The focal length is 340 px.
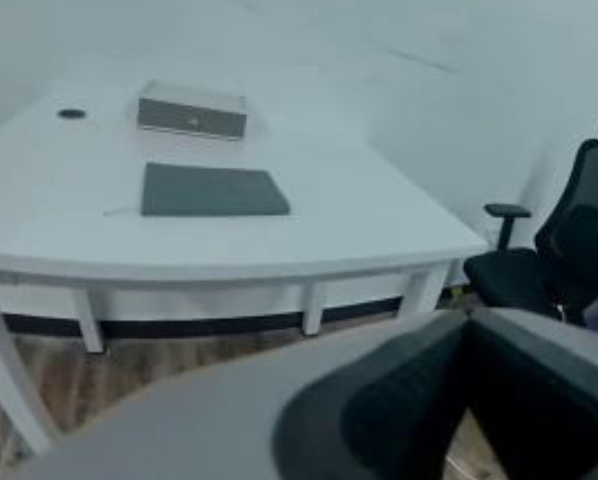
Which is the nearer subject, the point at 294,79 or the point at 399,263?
the point at 399,263

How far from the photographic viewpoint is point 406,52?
93.2 cm

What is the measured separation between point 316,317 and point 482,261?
65.9 cm

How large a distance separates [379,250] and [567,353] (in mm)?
469

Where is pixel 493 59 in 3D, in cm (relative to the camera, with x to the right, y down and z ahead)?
(68.3, -67.0, 99.0)

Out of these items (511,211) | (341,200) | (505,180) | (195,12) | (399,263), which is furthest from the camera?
(505,180)

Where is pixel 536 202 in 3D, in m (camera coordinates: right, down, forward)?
(1.217, -0.144, 1.482)

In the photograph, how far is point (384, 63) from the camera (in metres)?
0.942

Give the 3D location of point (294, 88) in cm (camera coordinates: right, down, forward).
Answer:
(-3.5, -41.7, 93.7)

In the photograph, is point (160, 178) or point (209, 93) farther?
point (209, 93)

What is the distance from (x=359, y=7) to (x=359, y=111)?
1.042 feet

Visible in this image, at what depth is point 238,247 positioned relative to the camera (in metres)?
0.490

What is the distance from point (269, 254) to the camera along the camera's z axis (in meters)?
0.486

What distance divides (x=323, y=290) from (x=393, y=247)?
76.7cm

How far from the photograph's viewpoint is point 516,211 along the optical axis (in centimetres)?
112.6

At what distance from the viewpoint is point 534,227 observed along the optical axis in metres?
1.590

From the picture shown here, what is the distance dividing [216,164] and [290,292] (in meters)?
0.718

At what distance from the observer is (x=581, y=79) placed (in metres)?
1.120

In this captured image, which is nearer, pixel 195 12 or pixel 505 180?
pixel 195 12

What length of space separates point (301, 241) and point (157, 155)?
1.184 feet

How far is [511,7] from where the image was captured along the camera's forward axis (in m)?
0.876

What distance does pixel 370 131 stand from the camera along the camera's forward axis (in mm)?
1060

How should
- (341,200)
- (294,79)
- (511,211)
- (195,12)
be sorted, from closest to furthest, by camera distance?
(341,200) < (195,12) < (294,79) < (511,211)
